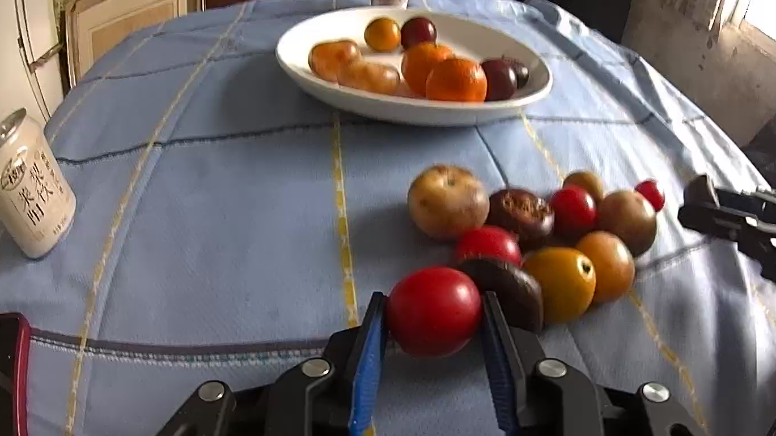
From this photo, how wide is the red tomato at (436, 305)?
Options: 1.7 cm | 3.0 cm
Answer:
3.0 cm
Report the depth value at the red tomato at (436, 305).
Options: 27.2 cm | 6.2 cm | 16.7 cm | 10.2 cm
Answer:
10.2 cm
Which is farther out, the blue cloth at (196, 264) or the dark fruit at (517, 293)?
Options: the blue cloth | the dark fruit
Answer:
the blue cloth
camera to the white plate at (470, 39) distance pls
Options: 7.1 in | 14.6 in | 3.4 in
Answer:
14.6 in
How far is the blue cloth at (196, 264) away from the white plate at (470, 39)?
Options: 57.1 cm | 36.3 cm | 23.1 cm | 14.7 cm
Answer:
36.3 cm
